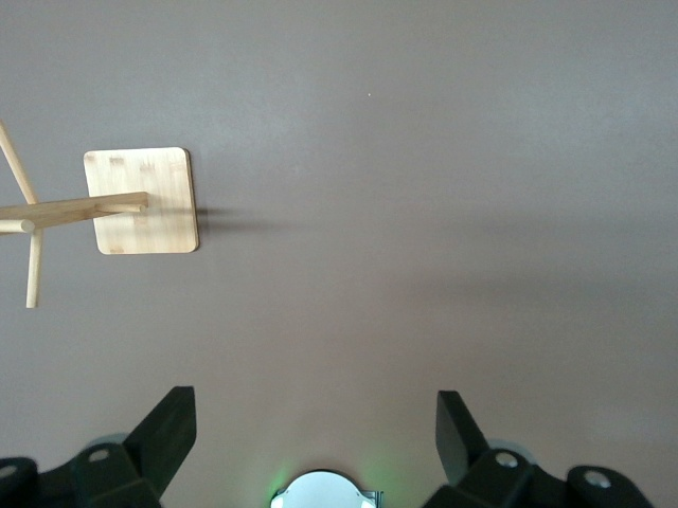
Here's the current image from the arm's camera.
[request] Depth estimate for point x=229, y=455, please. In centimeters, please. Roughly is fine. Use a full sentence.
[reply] The range from the camera to point x=229, y=455 is 73 centimeters.
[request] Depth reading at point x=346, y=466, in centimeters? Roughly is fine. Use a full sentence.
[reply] By my estimate, point x=346, y=466 is 73 centimeters from the camera.
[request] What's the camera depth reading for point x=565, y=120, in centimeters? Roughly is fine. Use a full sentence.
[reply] Point x=565, y=120 sits 58 centimeters from the camera.
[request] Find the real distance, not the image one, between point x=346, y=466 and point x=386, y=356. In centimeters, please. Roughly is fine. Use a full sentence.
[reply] The segment joining point x=346, y=466 and point x=386, y=356 has a length of 22 centimeters.
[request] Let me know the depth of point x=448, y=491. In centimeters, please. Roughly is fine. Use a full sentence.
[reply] The distance from the camera to point x=448, y=491 comes out to 9 centimeters.
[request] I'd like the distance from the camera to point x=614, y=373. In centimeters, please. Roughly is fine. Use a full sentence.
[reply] Point x=614, y=373 lies at roughly 66 centimeters from the camera.
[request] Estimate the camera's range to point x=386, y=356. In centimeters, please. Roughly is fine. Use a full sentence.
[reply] The image puts point x=386, y=356 at a depth of 68 centimeters.
